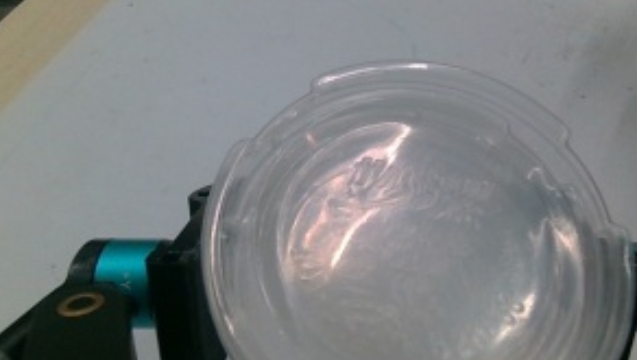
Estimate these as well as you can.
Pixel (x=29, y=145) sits 27.4 cm from the camera.
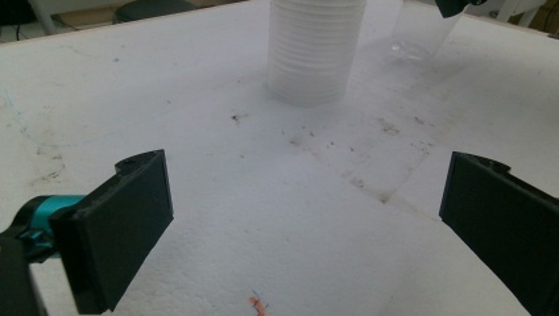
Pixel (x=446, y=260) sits 13.8 cm from the camera.
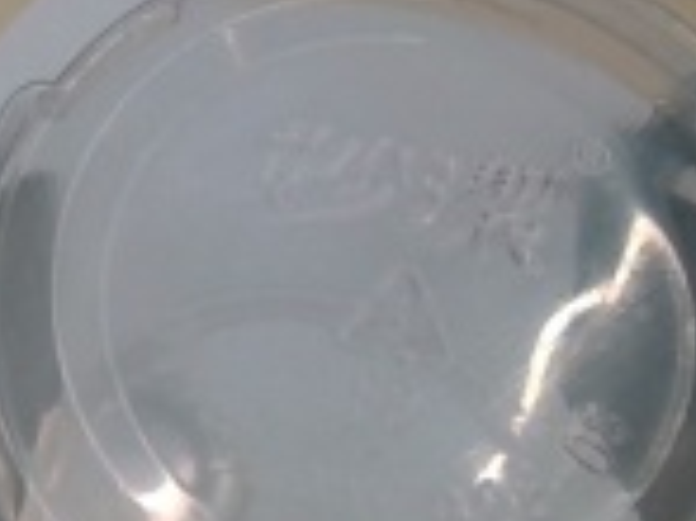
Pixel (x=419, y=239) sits 9.0 cm from the camera.
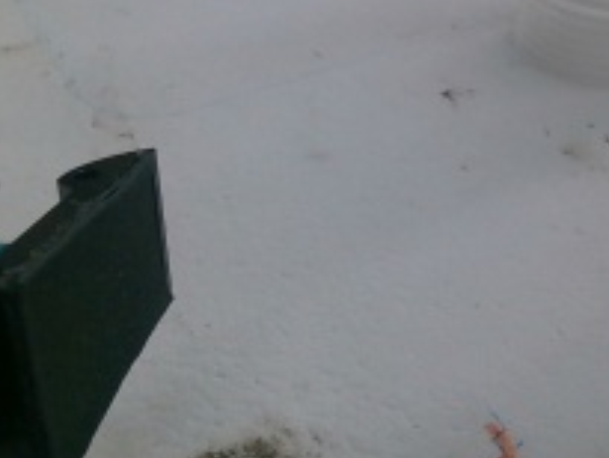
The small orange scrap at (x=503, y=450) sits 13.2 cm from the camera.
